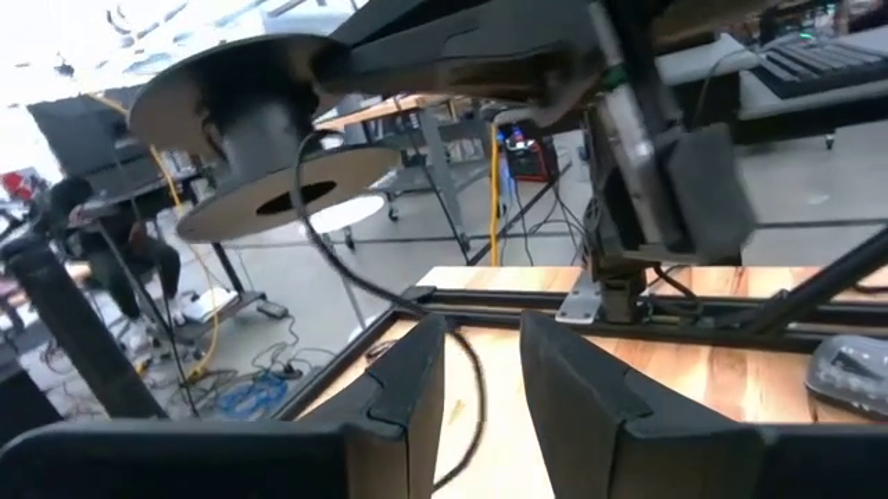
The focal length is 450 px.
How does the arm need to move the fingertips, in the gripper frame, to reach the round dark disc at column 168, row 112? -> You'd move 83 mm left, 50 mm up and 25 mm forward.
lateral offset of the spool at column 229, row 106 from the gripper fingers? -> 68 mm left.
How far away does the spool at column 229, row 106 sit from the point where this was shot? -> 119 mm.
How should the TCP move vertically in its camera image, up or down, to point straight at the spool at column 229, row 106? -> It has to go up to point at the spool at column 229, row 106.
